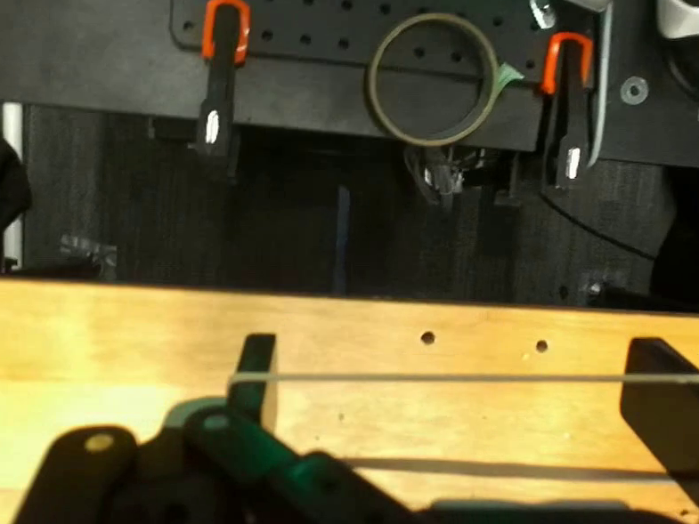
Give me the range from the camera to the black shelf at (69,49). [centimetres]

I'd say 42.8 cm.

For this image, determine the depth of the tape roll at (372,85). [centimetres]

I'd estimate 43.7 cm.

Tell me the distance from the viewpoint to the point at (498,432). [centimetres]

The camera is 45.9 cm from the point at (498,432).

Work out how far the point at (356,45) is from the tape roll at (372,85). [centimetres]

Somewhere around 2.9 cm.

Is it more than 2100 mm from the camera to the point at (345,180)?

No.

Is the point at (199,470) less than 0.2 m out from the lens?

Yes.

